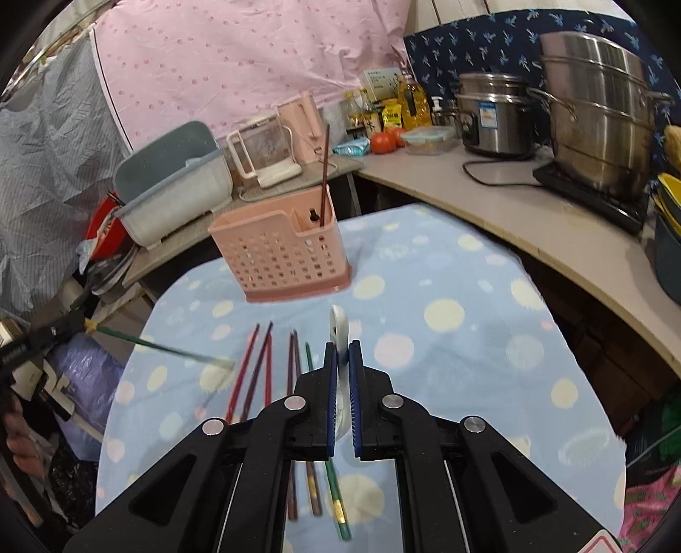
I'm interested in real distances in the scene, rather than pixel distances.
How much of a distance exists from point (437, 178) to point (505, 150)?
0.861 feet

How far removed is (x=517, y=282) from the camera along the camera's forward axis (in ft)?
1.054

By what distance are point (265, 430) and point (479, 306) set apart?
12.46 inches

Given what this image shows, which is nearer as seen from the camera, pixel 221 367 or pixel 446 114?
pixel 221 367

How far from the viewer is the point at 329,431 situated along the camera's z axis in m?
0.070

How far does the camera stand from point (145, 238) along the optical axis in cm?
66.2

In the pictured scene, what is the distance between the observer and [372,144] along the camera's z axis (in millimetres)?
826

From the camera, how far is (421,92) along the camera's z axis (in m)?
0.743

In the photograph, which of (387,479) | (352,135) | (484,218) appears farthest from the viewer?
(352,135)

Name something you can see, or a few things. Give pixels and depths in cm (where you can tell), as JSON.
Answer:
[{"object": "pink slotted utensil holder", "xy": [283, 255], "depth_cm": 37.2}, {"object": "grey dish rack", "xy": [170, 190], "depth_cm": 61.7}, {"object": "jug", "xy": [264, 153]}, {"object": "rice cooker", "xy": [493, 115], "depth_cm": 51.4}, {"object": "L-shaped counter", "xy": [510, 212], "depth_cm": 39.7}, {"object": "white ceramic spoon", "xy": [339, 327]}]

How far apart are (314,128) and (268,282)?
63.4 centimetres

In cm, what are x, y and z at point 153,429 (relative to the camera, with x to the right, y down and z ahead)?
(-27.6, 21.0, 26.9)

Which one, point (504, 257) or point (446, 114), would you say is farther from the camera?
point (446, 114)

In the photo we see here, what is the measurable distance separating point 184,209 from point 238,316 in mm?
494

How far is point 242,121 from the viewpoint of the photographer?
0.823 metres

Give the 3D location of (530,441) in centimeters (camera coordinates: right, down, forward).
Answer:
(17.6, 14.6, 16.8)

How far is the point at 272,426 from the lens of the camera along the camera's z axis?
6.6 centimetres

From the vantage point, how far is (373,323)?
337 mm
